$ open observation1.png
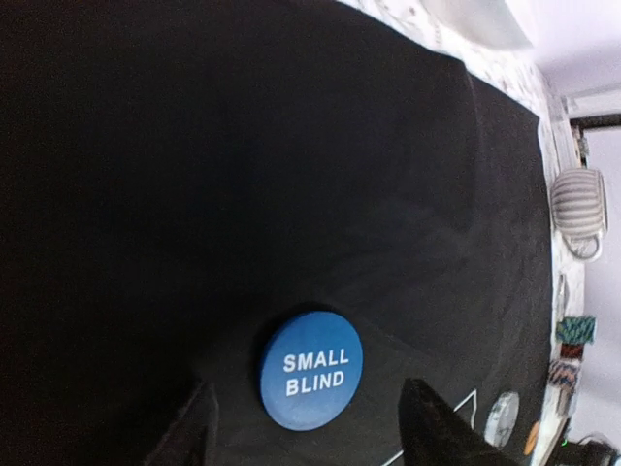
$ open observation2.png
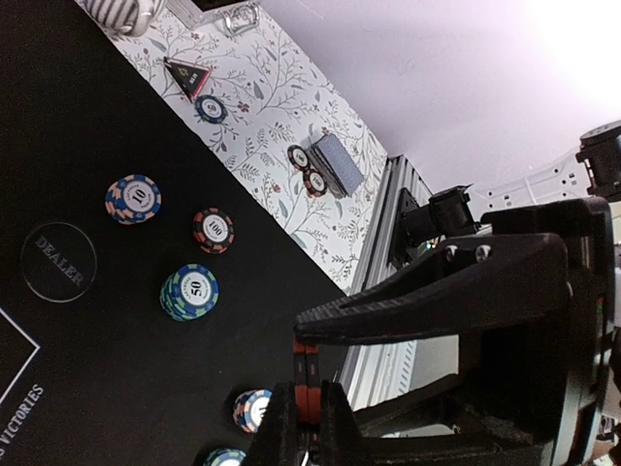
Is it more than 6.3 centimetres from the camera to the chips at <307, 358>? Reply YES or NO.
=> YES.
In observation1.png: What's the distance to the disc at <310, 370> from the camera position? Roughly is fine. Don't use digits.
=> Twelve centimetres.
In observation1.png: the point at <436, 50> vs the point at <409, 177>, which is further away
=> The point at <436, 50>.
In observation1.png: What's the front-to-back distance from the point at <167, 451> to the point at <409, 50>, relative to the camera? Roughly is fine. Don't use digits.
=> Twelve centimetres.
